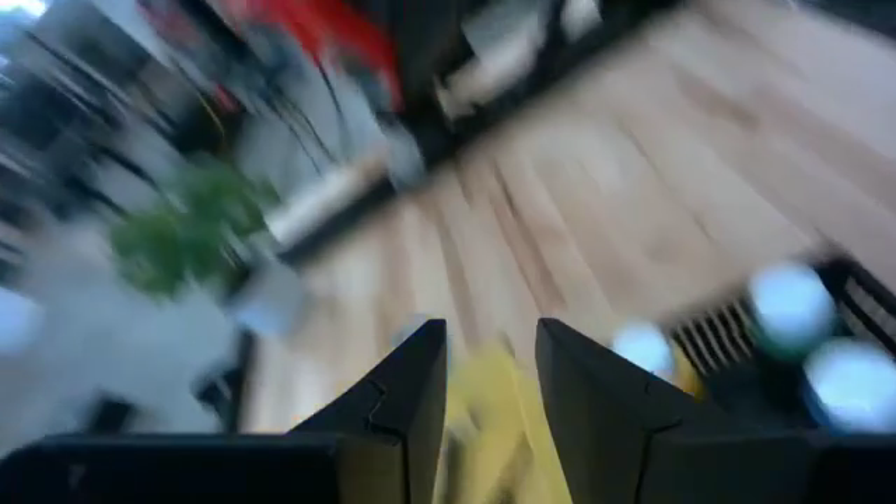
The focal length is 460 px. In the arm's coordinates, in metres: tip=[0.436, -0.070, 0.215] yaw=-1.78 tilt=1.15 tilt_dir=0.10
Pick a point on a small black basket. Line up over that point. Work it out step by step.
Small black basket: at (714, 335)
Going straight down, the gripper lands: below the image
Offset right in the image ≈ 0.045 m
Offset up in the image ≈ 0.082 m
Image right, in the arm's axes = (cos(yaw), sin(yaw)) = (cos(-1.78), sin(-1.78)) = (-0.208, -0.978)
Image up, in the arm's axes = (-sin(yaw), cos(yaw)) = (0.978, -0.208)
Move = offset right × image right + offset up × image up = 0.045 × (-0.208, -0.978) + 0.082 × (0.978, -0.208) = (0.071, -0.061) m
Goal = tip + move = (0.436, -0.070) + (0.071, -0.061) = (0.507, -0.131) m
Length of the move = √(0.071² + (-0.061)²) = 0.094 m
Lined up before the move (within 0.02 m)? 0.094 ≥ 0.02, so no
